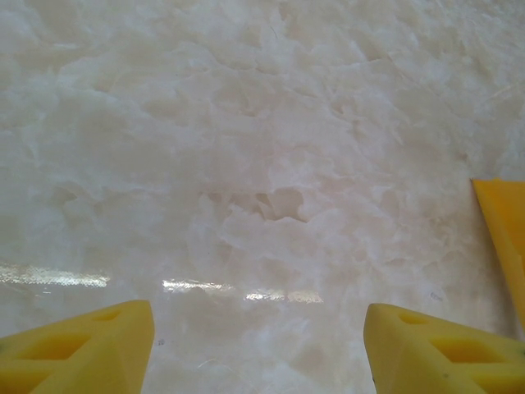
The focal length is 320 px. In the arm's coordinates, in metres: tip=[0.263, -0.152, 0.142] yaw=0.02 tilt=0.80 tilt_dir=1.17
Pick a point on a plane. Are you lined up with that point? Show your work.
Plane: at (504, 238)
Where the gripper would land, going straight down: (181, 299)
Error right in the picture ≈ 0.281 m
Error up in the picture ≈ 0.051 m
Picture right, in the arm's axes = (cos(yaw), sin(yaw)) = (cos(0.02), sin(0.02)) = (1.000, 0.020)
Picture up, in the arm's axes = (-sin(yaw), cos(yaw)) = (-0.020, 1.000)
Move = error right × picture right + error up × picture up = 0.281 × (1.000, 0.020) + 0.051 × (-0.020, 1.000) = (0.280, 0.057) m
New position = tip + move = (0.263, -0.152) + (0.280, 0.057) = (0.543, -0.095) m
Distance to move = √(0.280² + 0.057²) = 0.286 m
Lined up (within 0.02 m)? 0.286 ≥ 0.02, so no
